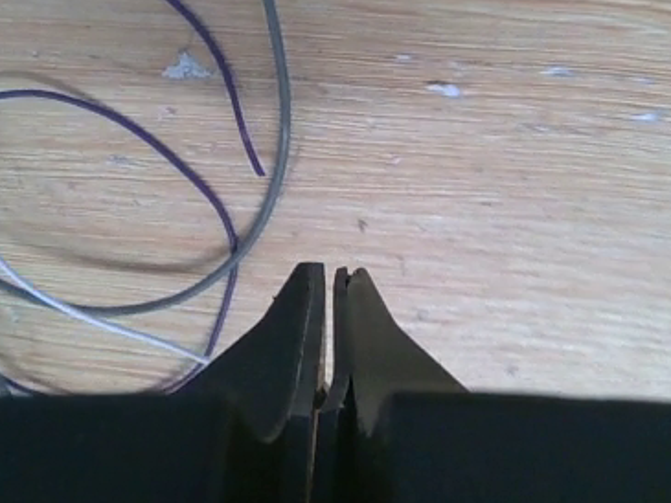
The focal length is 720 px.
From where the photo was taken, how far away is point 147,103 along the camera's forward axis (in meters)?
0.186

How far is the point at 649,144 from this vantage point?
0.598 feet

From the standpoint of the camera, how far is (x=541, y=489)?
32 mm

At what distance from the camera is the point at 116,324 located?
214 millimetres

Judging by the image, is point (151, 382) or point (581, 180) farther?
point (151, 382)

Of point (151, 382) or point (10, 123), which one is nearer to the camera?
point (10, 123)

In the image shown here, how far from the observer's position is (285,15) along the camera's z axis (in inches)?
6.89

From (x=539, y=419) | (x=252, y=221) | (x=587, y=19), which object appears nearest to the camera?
(x=539, y=419)

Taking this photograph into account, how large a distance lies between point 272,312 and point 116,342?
119mm

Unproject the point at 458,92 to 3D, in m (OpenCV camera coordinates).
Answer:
(0.031, -0.041, 0.180)

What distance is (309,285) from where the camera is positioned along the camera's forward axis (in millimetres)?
127

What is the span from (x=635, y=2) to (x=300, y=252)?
0.107m

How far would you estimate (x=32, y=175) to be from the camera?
0.644ft

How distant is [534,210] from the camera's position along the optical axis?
0.191 metres

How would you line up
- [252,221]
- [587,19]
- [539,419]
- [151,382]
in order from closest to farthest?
[539,419] → [587,19] → [252,221] → [151,382]

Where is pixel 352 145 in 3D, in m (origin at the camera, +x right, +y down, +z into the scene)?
(0.004, -0.028, 0.187)

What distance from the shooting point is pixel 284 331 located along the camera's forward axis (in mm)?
104

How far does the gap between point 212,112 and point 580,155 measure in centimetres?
9.7

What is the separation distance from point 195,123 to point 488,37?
0.079 m

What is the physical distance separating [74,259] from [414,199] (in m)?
0.099

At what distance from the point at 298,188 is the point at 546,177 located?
0.066 meters

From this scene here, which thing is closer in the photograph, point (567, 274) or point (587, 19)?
point (587, 19)

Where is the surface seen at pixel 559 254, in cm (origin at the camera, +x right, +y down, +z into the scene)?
(6.1, 0.0, 19.6)
